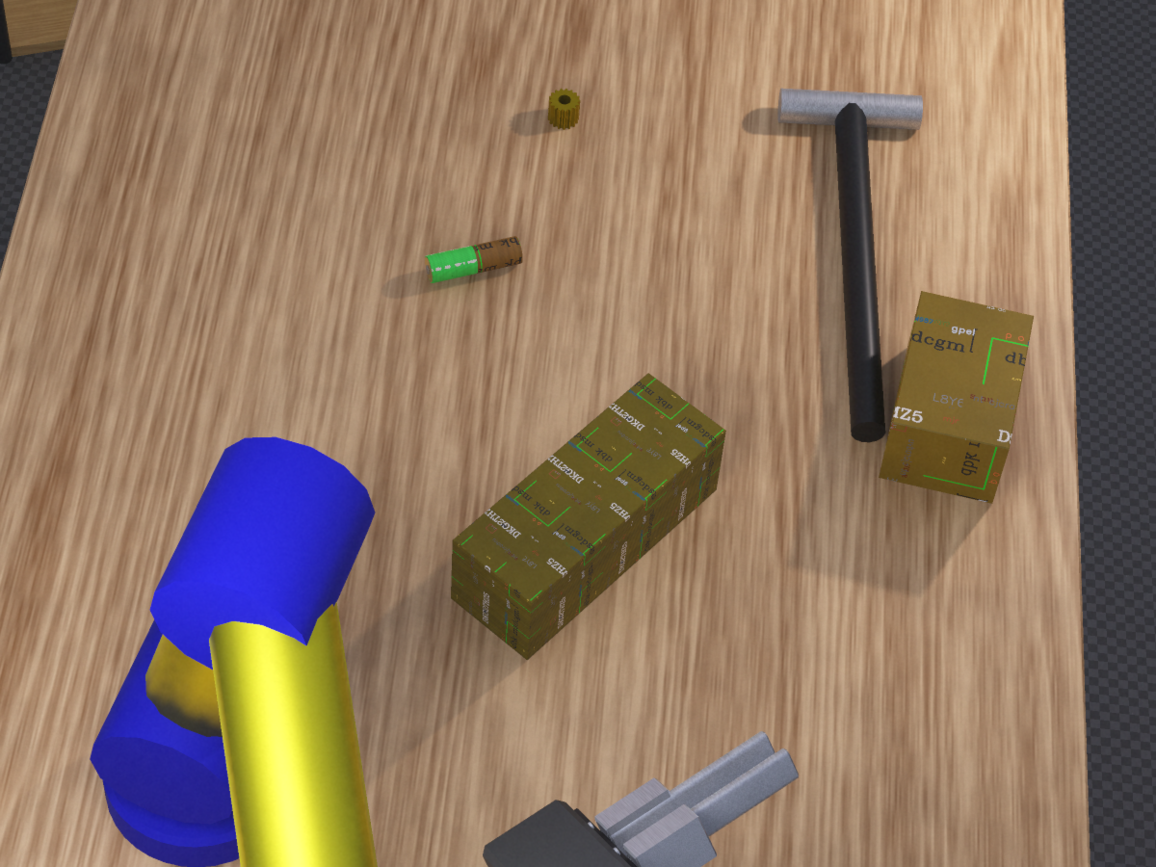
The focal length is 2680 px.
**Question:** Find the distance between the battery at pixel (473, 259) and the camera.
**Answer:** Around 1.97 metres

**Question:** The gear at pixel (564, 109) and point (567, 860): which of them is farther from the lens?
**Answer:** The gear at pixel (564, 109)

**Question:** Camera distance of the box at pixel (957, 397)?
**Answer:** Around 1.86 metres

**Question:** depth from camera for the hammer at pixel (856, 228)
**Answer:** Around 2.00 metres

